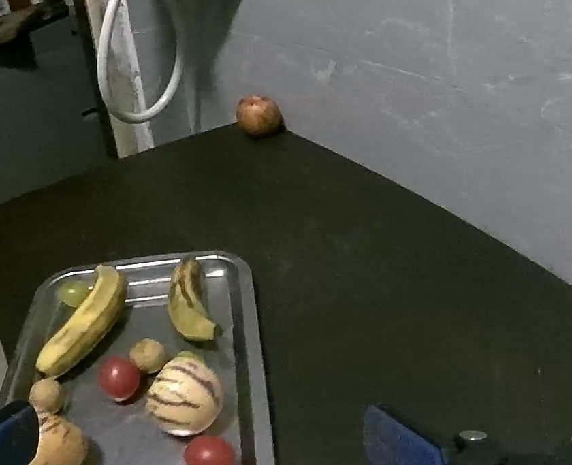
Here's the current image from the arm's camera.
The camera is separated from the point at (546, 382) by 36 centimetres.
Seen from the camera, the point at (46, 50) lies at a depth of 115 centimetres.
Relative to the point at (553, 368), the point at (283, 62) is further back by 35 centimetres.
